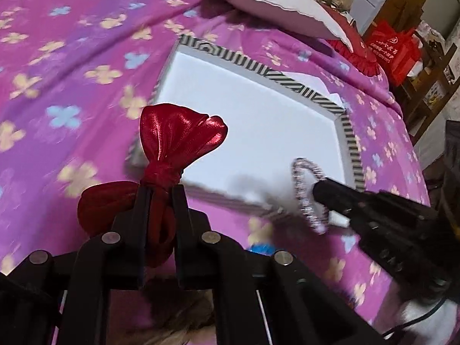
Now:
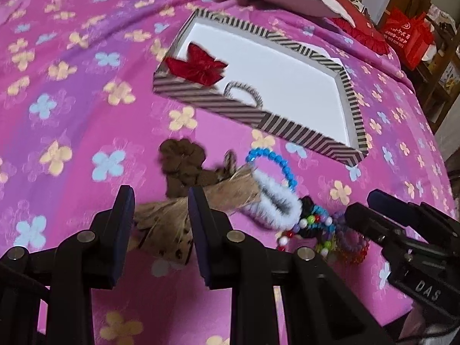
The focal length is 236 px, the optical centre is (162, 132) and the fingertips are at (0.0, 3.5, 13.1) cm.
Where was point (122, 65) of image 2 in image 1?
[82, 128]
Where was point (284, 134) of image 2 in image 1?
[285, 221]
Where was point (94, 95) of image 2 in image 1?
[47, 179]
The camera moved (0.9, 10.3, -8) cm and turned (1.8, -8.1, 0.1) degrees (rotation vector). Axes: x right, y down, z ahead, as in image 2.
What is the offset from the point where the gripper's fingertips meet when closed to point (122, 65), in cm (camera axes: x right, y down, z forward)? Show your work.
In image 1: (82, 128)
Lens distortion: small
With the camera's turn undone = (82, 128) rotated by (-1.8, 8.1, -0.1) degrees = (118, 136)
Parallax in y = 136 - 65 = 71 px
Pixels from centre = 136 - 132 = 4 px
Depth = (focal length * move down - pixels from centre * move ahead) / parallax = (236 * 10.3 - 4 * (-8)) / 71 = (2430.8 - (-32)) / 71 = 2462.8 / 71 = 34.7 cm
Right of the camera: about -6.2 cm
Down from the camera: about -10.1 cm
From the fingertips = (right, down, depth) - fingertips = (-6.2, -10.1, 34.7) - (0.0, 3.5, 13.1) = (-6.2, -13.6, 21.6) cm
Between the fingers? no
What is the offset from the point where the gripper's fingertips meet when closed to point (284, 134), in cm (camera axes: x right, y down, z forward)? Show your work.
In image 1: (285, 221)
Lens distortion: too large to triangulate
Depth: about 28.0 cm
Right of the camera: about 16.0 cm
Down from the camera: about 0.3 cm
From the fingertips = (right, down, depth) - fingertips = (16.0, 0.3, 28.0) - (0.0, 3.5, 13.1) = (16.0, -3.2, 14.9) cm
Between the fingers? no
